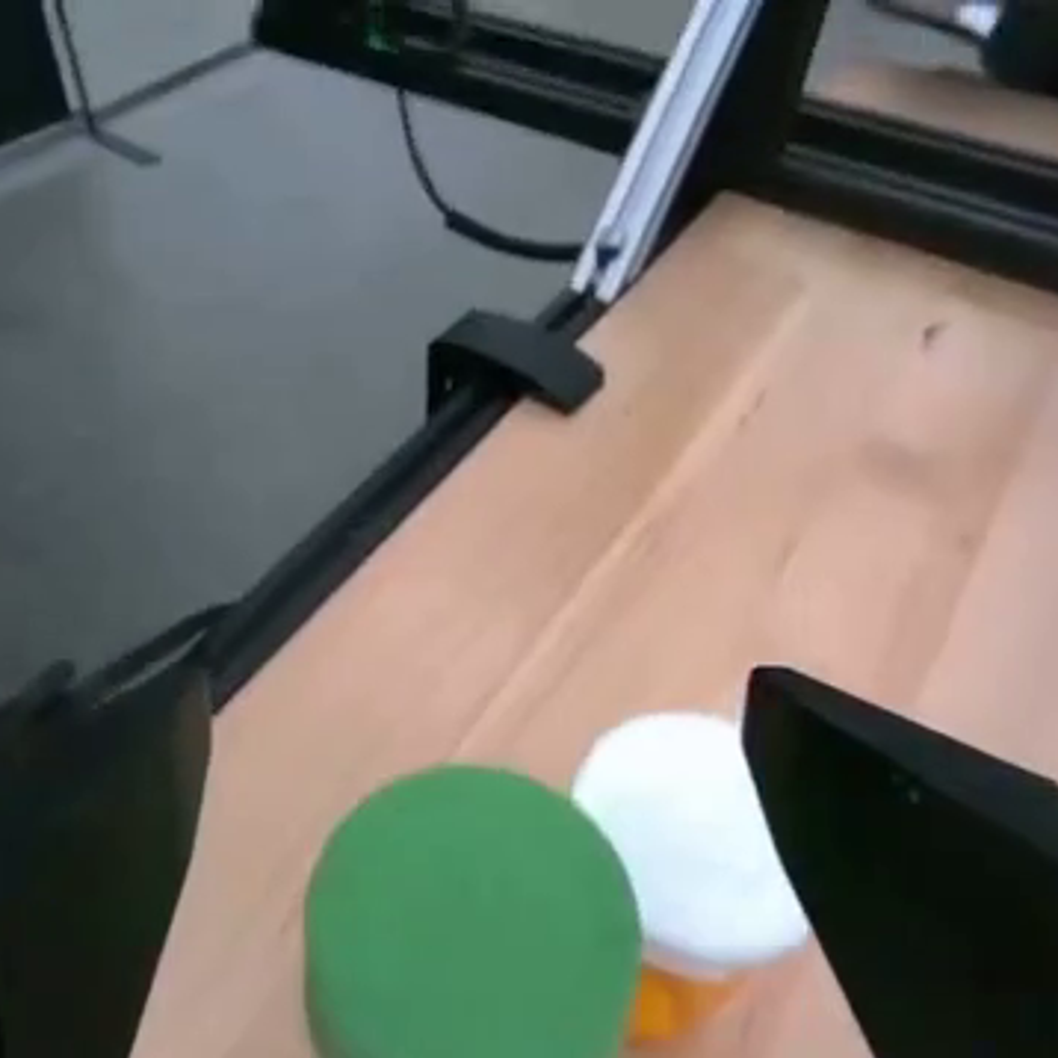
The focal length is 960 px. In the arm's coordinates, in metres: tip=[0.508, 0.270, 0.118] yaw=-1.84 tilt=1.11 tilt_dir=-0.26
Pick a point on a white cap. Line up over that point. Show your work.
White cap: pixel (663, 781)
Spot straight below the gripper: (481, 804)
Error right in the picture: about 0.033 m
Error up in the picture: about 0.019 m
Picture right, in the arm's axes = (cos(yaw), sin(yaw)) = (cos(-1.84), sin(-1.84)) = (-0.266, -0.964)
Picture up, in the arm's axes = (-sin(yaw), cos(yaw)) = (0.964, -0.266)
Move = error right * picture right + error up * picture up = 0.033 * (-0.266, -0.964) + 0.019 * (0.964, -0.266) = (0.010, -0.037) m
Target = tip + move = (0.508, 0.270) + (0.010, -0.037) = (0.518, 0.233) m
Length of the move = sqrt(0.010^2 + (-0.037)^2) = 0.038 m
Lined up before the move (within 0.02 m)? 0.038 >= 0.02, so no
